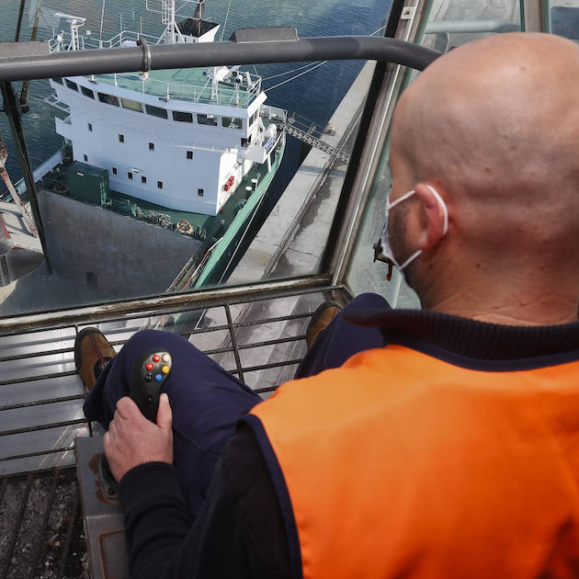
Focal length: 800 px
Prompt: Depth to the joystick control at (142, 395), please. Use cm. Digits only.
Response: 106.0

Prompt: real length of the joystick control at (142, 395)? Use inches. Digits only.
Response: 7.7

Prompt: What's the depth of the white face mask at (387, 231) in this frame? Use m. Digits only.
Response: 0.707

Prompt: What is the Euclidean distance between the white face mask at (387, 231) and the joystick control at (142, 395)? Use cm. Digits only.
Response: 47.2

